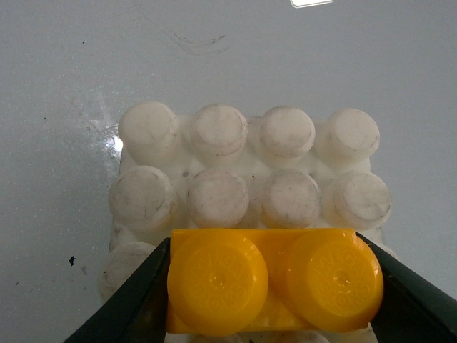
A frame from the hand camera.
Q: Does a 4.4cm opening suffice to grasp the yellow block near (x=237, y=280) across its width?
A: Yep
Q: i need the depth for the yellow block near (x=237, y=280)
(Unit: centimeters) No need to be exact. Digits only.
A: 7
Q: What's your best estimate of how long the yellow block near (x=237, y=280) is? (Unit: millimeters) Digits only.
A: 54
